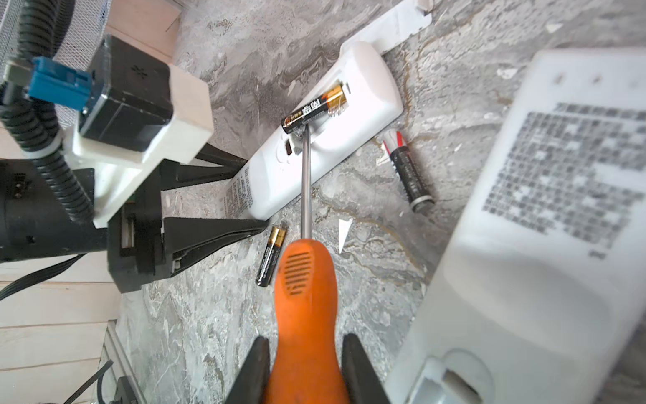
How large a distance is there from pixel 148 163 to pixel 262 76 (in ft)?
0.605

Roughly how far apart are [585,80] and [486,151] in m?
0.037

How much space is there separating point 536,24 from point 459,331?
0.116 metres

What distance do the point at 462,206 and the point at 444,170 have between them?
0.018 meters

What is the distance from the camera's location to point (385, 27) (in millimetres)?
169

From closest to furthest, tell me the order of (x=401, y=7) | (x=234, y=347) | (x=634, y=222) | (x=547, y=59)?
(x=634, y=222) < (x=547, y=59) < (x=401, y=7) < (x=234, y=347)

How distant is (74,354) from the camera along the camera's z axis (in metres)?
0.546

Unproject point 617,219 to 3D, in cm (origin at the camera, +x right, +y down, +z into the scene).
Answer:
(7.7, 0.4, 8.0)

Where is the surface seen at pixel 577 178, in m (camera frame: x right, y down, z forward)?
(0.073, -0.007, 0.087)

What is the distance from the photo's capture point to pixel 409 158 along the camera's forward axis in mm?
139

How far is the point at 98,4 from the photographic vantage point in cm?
46.5

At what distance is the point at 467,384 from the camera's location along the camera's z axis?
0.096 metres

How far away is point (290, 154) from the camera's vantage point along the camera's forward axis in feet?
0.592

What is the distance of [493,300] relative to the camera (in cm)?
9.5

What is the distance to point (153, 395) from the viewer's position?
0.330 m

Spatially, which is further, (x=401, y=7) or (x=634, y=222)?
(x=401, y=7)

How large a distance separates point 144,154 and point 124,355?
0.483m

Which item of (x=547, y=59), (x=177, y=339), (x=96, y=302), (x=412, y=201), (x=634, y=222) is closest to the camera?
(x=634, y=222)

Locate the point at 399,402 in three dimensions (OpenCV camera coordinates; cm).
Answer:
(2.8, 6.9, 10.8)

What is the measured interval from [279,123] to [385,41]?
4.21 inches

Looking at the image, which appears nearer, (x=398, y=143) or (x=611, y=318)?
(x=611, y=318)

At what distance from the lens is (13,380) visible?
0.486 meters

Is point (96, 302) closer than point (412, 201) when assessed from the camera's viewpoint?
No
